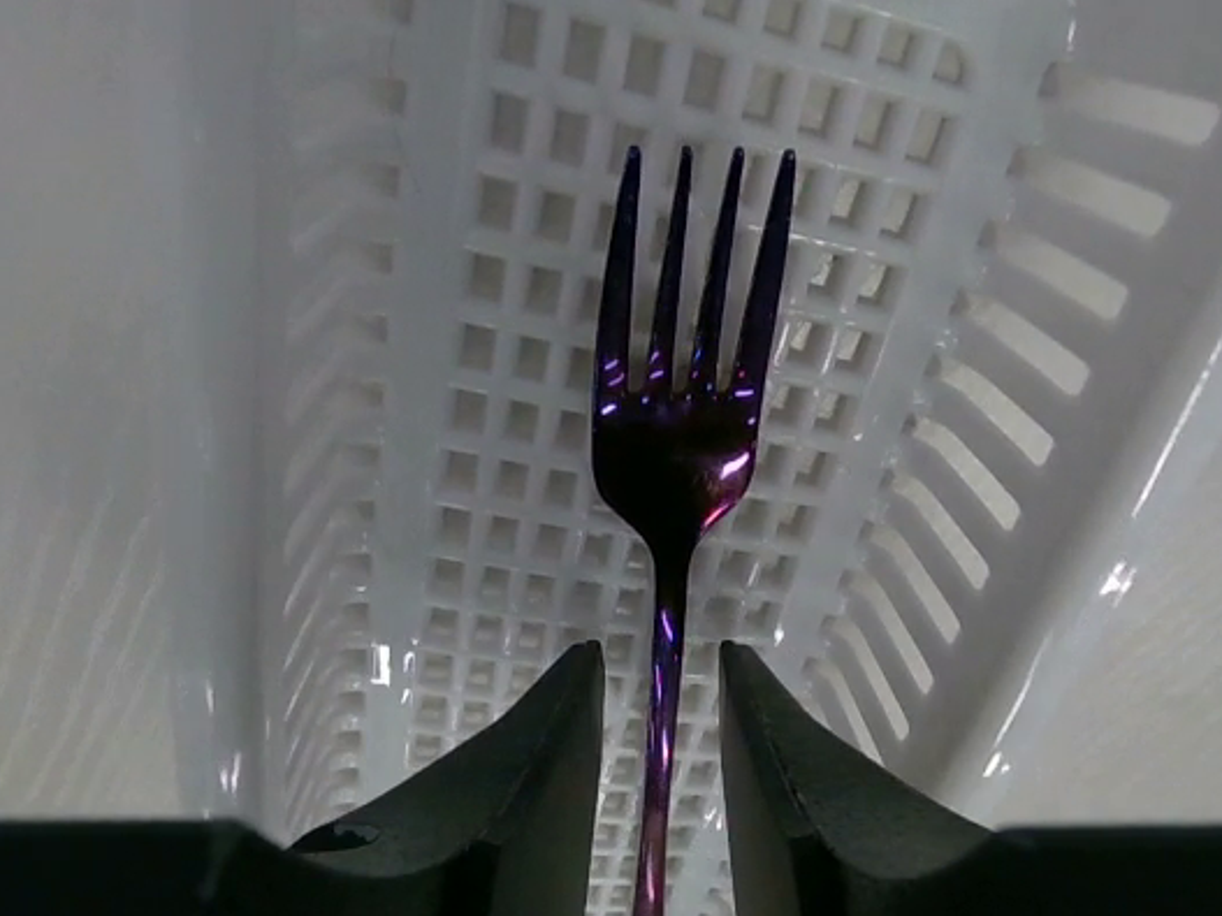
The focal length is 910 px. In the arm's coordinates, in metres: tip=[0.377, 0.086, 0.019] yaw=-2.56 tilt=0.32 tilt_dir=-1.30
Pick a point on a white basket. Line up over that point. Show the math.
White basket: pixel (481, 453)
Going straight down, the gripper lands at: (658, 663)
Offset right in the picture ≈ -0.025 m
Offset up in the picture ≈ 0.036 m
Picture right, in the arm's axes = (cos(yaw), sin(yaw)) = (cos(-2.56), sin(-2.56)) = (-0.836, -0.549)
Picture up, in the arm's axes = (-sin(yaw), cos(yaw)) = (0.549, -0.836)
Move = offset right × picture right + offset up × picture up = -0.025 × (-0.836, -0.549) + 0.036 × (0.549, -0.836) = (0.041, -0.016) m
Target = tip + move = (0.377, 0.086) + (0.041, -0.016) = (0.418, 0.070) m
Distance to move = √(0.041² + (-0.016)²) = 0.044 m
Lined up before moving (within 0.02 m)? 0.044 ≥ 0.02, so no
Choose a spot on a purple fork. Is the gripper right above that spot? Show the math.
Purple fork: pixel (675, 432)
Going straight down, the gripper lands at: (658, 663)
Offset right in the picture ≈ 0.003 m
Offset up in the picture ≈ 0.041 m
Picture right, in the arm's axes = (cos(yaw), sin(yaw)) = (cos(-2.56), sin(-2.56)) = (-0.836, -0.549)
Picture up, in the arm's axes = (-sin(yaw), cos(yaw)) = (0.549, -0.836)
Move = offset right × picture right + offset up × picture up = 0.003 × (-0.836, -0.549) + 0.041 × (0.549, -0.836) = (0.020, -0.036) m
Target = tip + move = (0.377, 0.086) + (0.020, -0.036) = (0.397, 0.050) m
Distance to move = √(0.020² + (-0.036)²) = 0.041 m
Lined up (within 0.02 m)? 0.041 ≥ 0.02, so no
